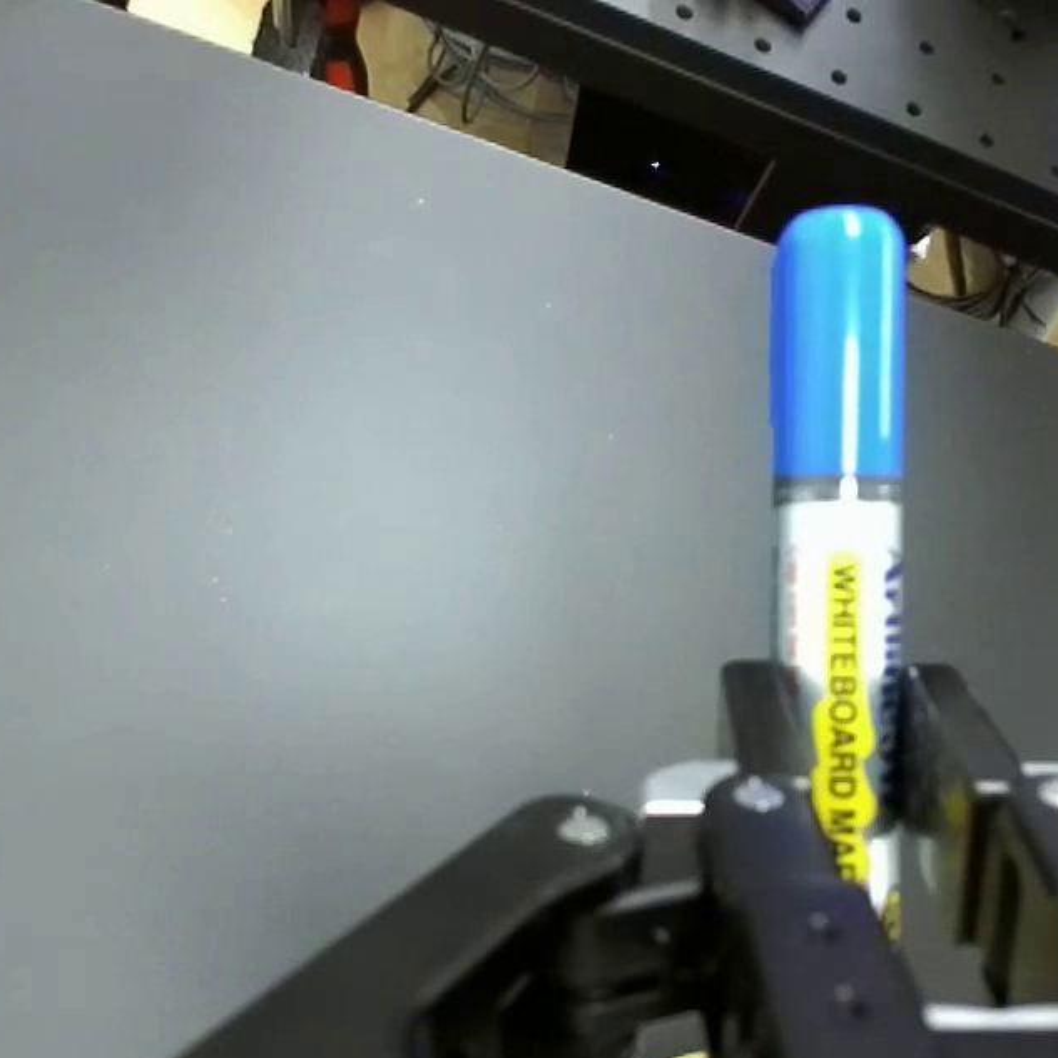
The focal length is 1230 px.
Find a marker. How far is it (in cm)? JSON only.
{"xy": [839, 253], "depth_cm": 17.0}
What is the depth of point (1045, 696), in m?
0.398
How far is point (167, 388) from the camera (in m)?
0.356
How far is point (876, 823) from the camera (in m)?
0.165
